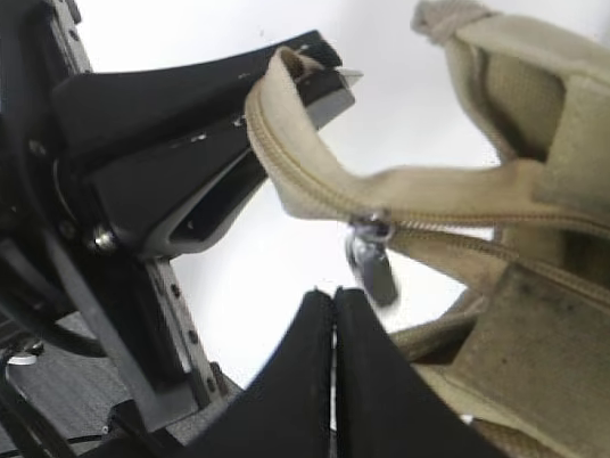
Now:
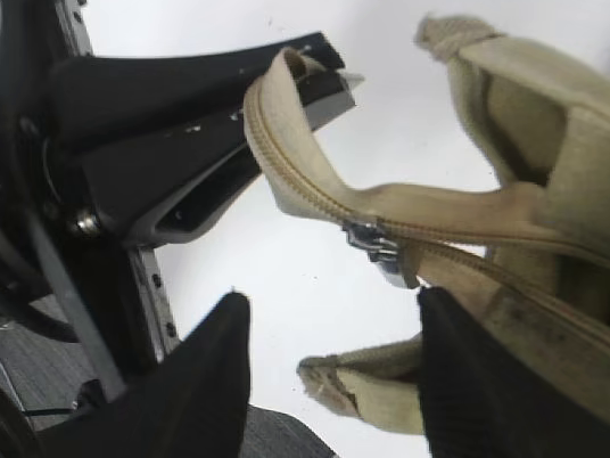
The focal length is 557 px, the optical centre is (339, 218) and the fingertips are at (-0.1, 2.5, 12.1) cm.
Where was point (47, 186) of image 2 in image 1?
[61, 205]
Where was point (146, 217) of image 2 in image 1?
[159, 228]
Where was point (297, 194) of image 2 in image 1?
[303, 192]
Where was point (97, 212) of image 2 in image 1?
[112, 227]
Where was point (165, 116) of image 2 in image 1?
[171, 130]
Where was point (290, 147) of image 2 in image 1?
[294, 146]
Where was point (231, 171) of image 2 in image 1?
[238, 177]
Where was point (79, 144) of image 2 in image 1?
[88, 161]
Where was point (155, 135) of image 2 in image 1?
[163, 147]
